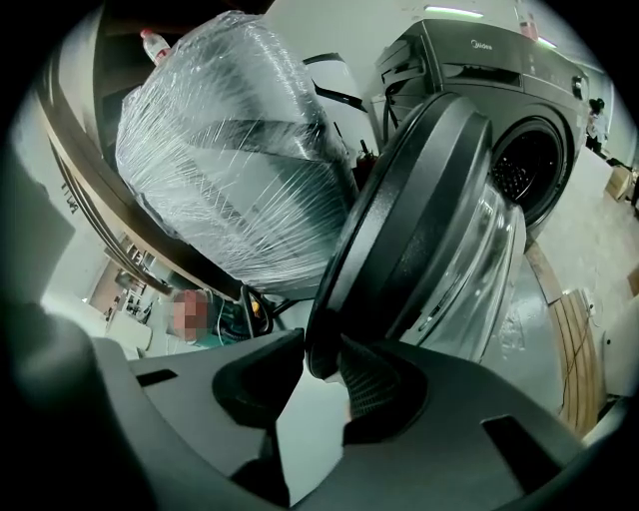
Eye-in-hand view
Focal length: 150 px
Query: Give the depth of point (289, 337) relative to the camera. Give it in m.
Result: approx. 0.082 m
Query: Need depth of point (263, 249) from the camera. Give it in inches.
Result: approx. 18.8 in
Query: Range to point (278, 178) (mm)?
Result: approx. 318 mm
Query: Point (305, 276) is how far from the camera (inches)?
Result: approx. 23.6 in
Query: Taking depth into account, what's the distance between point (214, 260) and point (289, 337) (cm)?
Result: approx. 65.5 cm
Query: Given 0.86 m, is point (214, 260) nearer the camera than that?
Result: yes
